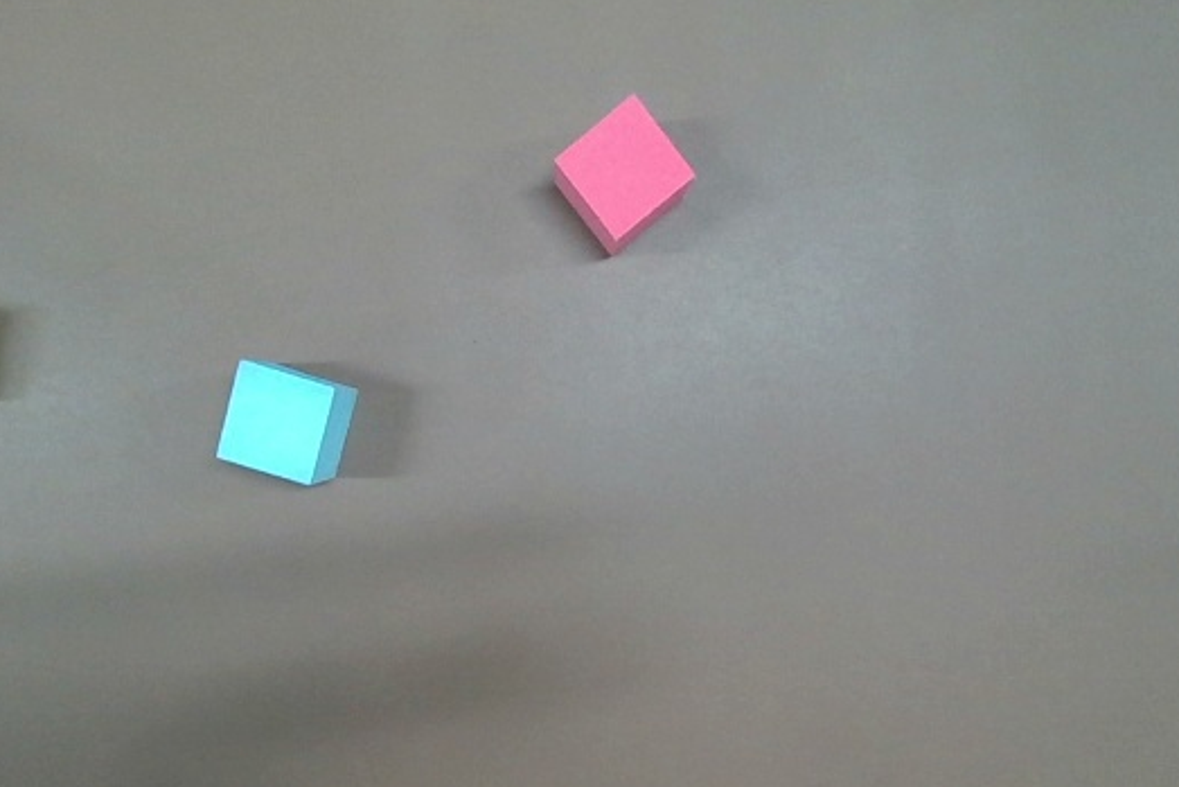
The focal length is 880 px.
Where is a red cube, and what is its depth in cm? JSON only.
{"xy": [623, 172], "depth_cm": 50.4}
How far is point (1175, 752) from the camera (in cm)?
60.9
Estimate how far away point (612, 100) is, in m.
0.552
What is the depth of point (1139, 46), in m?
0.550
